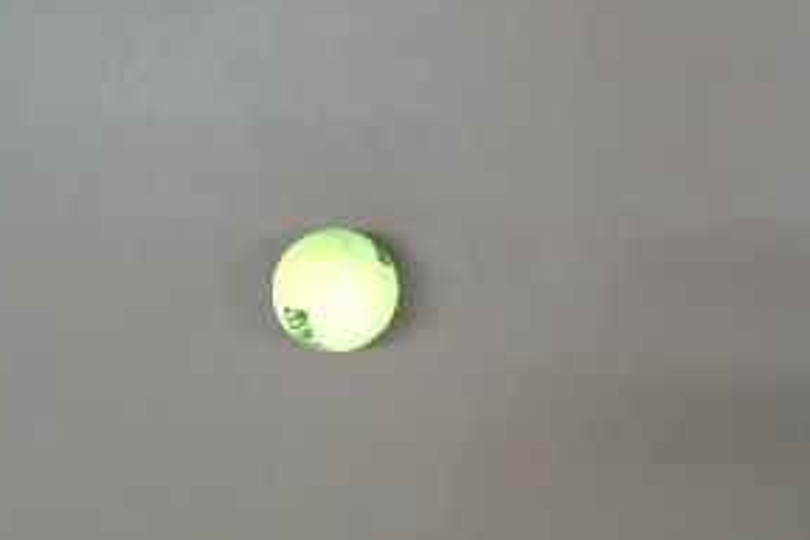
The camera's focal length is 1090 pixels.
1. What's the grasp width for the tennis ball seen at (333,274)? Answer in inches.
2.7
